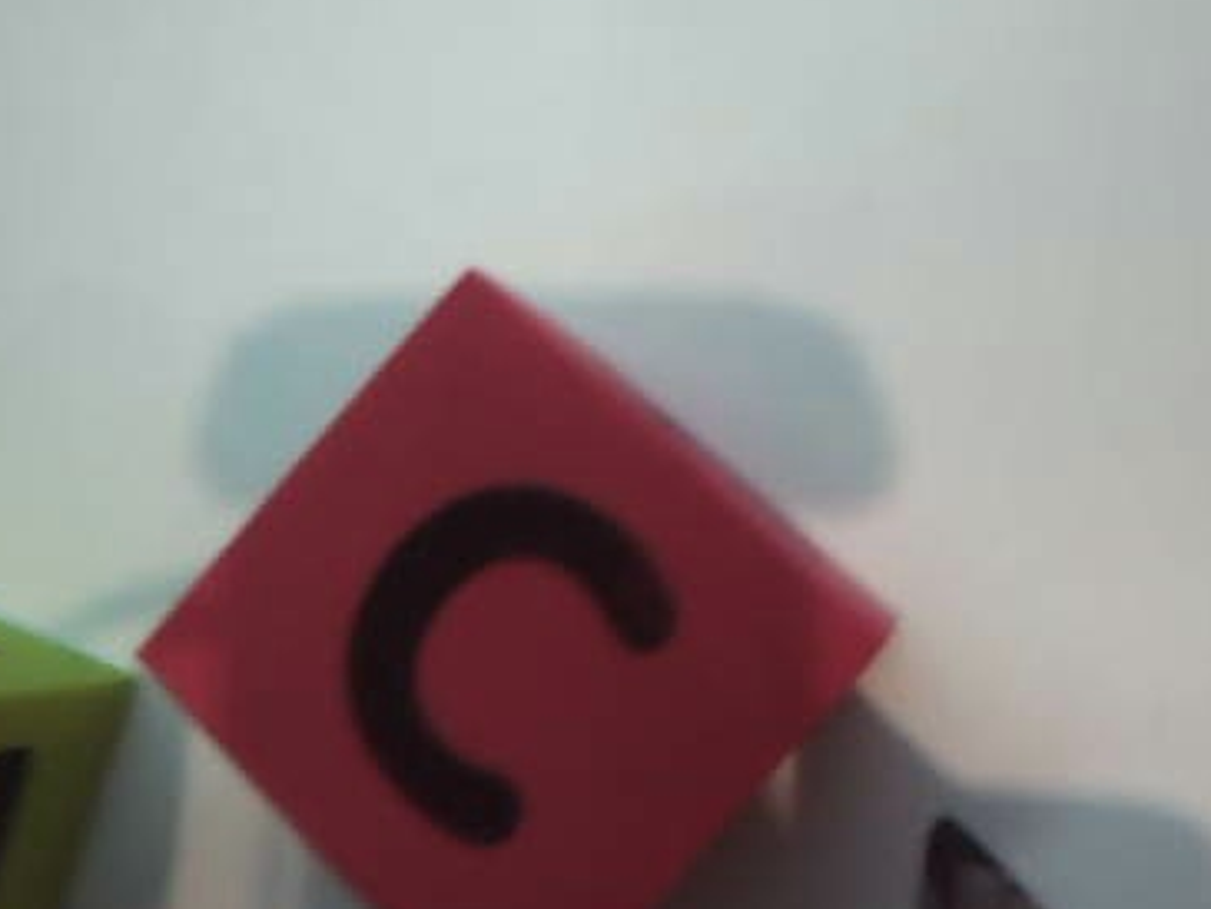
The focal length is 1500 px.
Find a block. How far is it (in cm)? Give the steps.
Location: (509, 645)
Opposite edges: (322, 857), (692, 441)
Apparent span = √((692 − 322)² + (857 − 441)²) = 557 px
Physical span ≈ 5.0 cm
Depth = focal length × physical span / apparent span = 1500 × 5.0 / 557 = 13.5 cm
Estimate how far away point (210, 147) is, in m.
0.207
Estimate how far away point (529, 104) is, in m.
0.196
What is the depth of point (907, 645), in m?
0.172
